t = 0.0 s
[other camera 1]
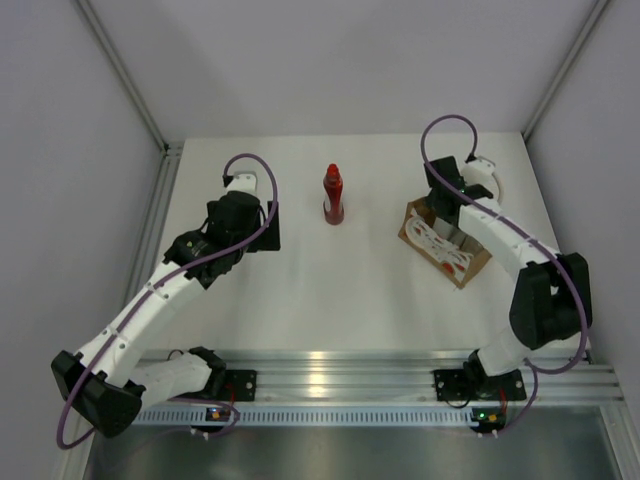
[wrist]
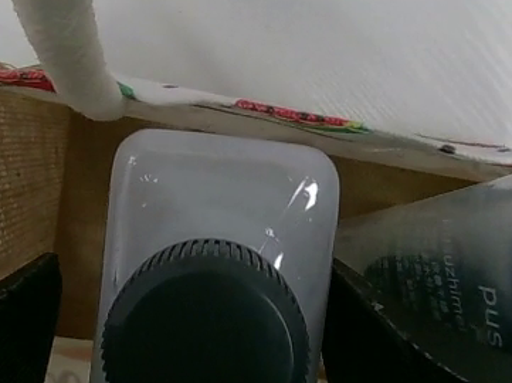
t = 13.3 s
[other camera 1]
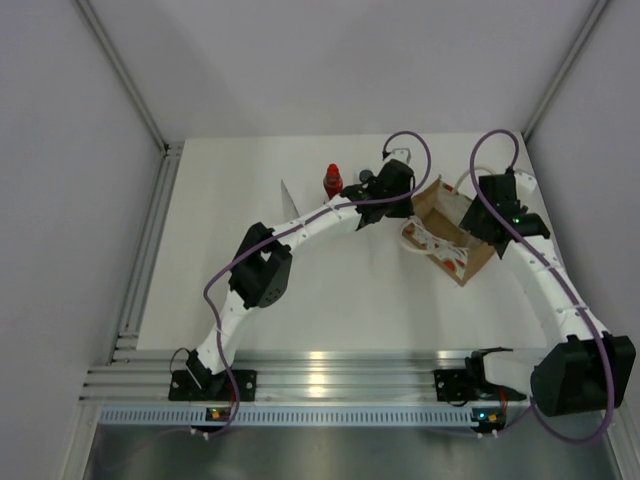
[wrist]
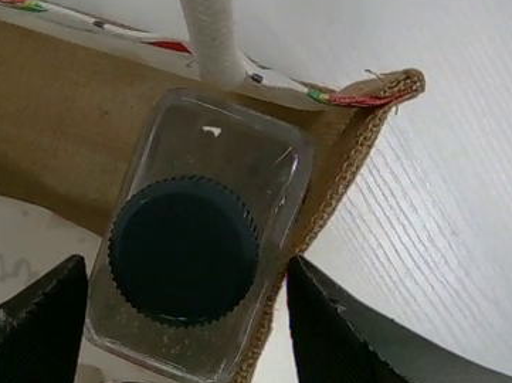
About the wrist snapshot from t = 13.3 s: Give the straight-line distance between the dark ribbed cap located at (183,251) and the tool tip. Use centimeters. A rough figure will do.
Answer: 2
